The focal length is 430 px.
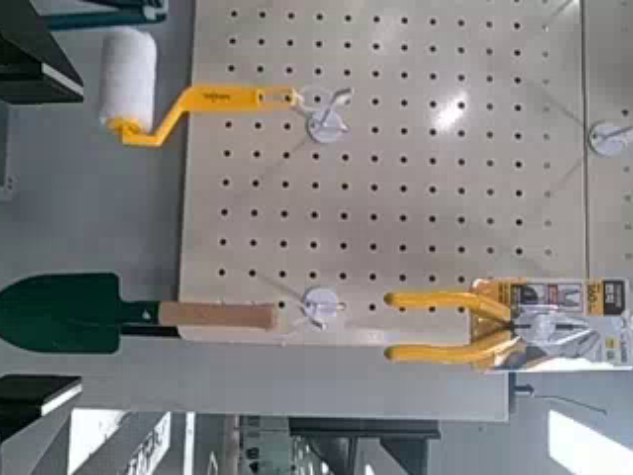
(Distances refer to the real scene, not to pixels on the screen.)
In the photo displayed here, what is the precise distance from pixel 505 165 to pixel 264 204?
24.3cm

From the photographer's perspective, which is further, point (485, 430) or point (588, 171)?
point (485, 430)

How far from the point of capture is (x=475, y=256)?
43.1cm

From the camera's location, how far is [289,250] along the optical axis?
0.413m

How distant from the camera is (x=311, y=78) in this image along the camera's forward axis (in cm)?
43.0

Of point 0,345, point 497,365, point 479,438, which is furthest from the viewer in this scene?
point 479,438

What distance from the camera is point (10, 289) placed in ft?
0.946

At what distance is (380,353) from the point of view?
0.433m

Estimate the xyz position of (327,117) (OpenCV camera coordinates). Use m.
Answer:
(0.009, -0.117, 0.419)

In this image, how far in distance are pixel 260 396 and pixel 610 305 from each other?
31.4cm

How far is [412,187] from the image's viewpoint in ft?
1.411

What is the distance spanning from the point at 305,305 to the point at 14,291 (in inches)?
9.40

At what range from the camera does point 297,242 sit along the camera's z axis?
414 millimetres

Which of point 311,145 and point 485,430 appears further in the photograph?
point 485,430

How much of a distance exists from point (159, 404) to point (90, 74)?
0.353 m

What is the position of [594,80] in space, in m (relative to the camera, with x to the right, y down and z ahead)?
(0.282, -0.161, 0.459)

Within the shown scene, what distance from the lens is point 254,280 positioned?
40.8cm

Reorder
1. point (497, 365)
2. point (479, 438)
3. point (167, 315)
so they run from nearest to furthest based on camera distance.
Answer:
point (167, 315) → point (497, 365) → point (479, 438)

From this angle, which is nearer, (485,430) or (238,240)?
(238,240)

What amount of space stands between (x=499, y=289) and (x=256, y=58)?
1.023 ft

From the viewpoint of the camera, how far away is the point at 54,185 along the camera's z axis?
1.396 feet

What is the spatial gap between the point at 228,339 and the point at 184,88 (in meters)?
0.266

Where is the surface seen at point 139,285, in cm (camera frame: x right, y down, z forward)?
(-18.1, 5.0, 42.3)
